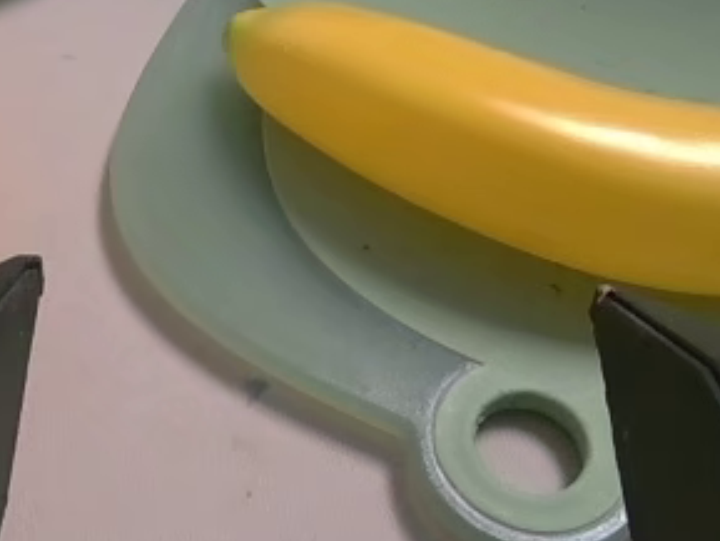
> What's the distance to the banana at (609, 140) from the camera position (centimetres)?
17.9 centimetres.
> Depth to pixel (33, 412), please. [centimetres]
18.0 centimetres.
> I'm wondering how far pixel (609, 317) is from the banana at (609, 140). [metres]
0.063 metres.
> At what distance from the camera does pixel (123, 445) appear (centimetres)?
17.7 centimetres.
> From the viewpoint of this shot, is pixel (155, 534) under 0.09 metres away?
Nope.
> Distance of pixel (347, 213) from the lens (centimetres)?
20.4 centimetres.
